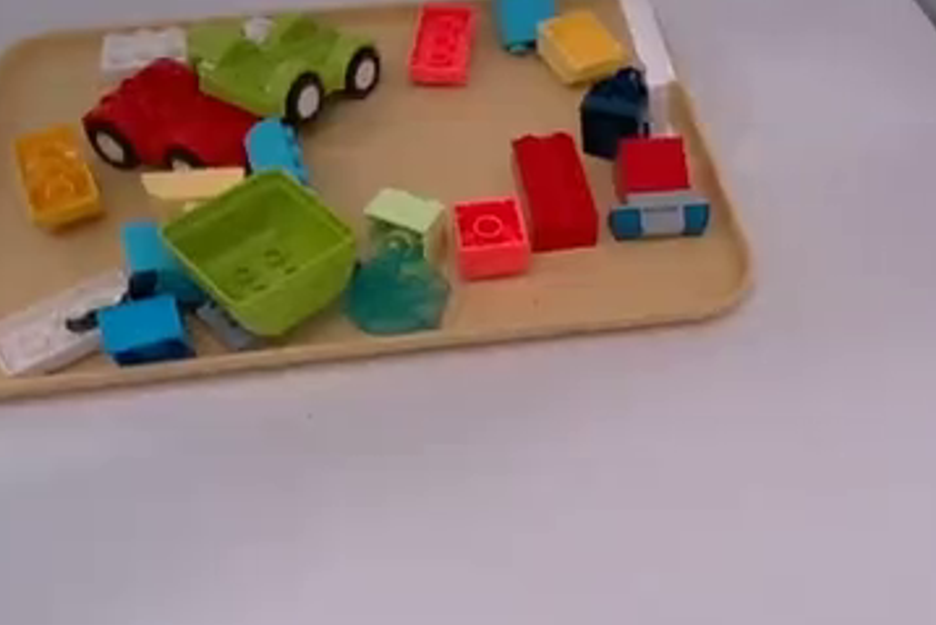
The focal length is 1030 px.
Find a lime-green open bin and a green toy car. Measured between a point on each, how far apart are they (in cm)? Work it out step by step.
Lime-green open bin: at (260, 249), depth ≈ 47.0 cm
Green toy car: at (265, 69), depth ≈ 52.9 cm
Difference in the image plane ≈ 10.2 cm
Depth difference = 52.9 - 47.0 = 5.9 cm
Distance = sqrt(difference in the image plane^2 + depth difference^2) = sqrt(10.2^2 + 5.9^2) = 11.8 cm
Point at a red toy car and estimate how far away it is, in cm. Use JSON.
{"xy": [176, 118], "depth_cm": 51.4}
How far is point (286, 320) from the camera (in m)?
0.443
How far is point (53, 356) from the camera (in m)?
0.438
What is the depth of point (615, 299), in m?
0.484
